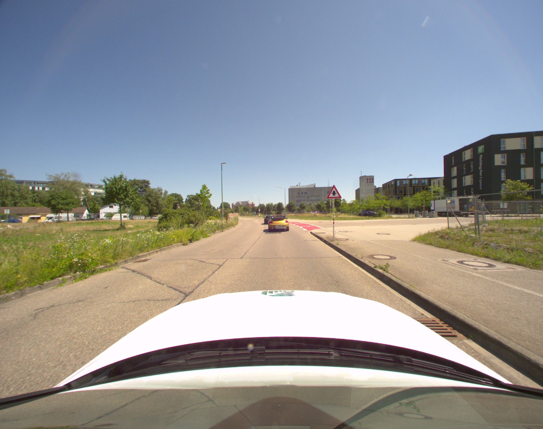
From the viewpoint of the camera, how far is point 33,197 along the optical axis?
73.4 metres

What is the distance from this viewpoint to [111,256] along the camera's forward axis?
6617 millimetres

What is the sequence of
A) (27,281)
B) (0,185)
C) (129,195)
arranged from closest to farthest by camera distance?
(27,281)
(129,195)
(0,185)

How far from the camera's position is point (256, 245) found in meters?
9.62

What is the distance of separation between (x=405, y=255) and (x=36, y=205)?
362 ft

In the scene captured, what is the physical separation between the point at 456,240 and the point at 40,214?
94.8 m

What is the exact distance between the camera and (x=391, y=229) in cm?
1477

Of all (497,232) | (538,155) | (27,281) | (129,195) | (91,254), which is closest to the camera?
(27,281)

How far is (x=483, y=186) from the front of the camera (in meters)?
43.7

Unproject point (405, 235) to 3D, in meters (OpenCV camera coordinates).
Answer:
(6.96, 1.17, 10.85)

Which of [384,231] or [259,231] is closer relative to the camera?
[384,231]

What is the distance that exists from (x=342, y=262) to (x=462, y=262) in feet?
9.52

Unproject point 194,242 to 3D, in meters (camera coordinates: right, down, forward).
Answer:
(-4.79, 1.69, 12.11)

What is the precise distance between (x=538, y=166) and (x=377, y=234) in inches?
2155

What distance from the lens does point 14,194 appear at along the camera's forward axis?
69.9 metres

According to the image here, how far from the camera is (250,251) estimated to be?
811cm

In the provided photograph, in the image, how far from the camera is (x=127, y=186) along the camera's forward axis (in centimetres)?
1896

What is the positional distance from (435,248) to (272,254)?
5.66 m

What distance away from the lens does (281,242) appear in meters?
10.4

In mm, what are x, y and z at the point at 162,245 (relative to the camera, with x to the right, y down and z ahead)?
(-5192, 1460, 9362)

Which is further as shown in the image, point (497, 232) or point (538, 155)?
point (538, 155)

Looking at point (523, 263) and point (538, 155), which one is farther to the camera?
point (538, 155)

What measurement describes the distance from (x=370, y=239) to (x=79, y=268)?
35.4ft
